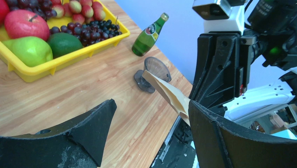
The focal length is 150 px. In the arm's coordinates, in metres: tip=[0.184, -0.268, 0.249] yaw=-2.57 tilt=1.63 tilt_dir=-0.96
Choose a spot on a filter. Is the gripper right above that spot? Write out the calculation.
Filter: at (171, 94)
Going straight down, the gripper lands at: (81, 163)
Gap right in the picture ≈ 0.045 m
Gap up in the picture ≈ 0.042 m
Picture right, in the arm's axes = (cos(yaw), sin(yaw)) = (cos(-2.57), sin(-2.57)) = (-0.841, -0.541)
Picture up, in the arm's axes = (-sin(yaw), cos(yaw)) = (0.541, -0.841)
Move = gap right × picture right + gap up × picture up = 0.045 × (-0.841, -0.541) + 0.042 × (0.541, -0.841) = (-0.015, -0.060) m
Goal = tip + move = (0.184, -0.268) + (-0.015, -0.060) = (0.169, -0.328) m
Length of the move = √((-0.015)² + (-0.060)²) = 0.062 m
Lined up (within 0.02 m)? 0.062 ≥ 0.02, so no
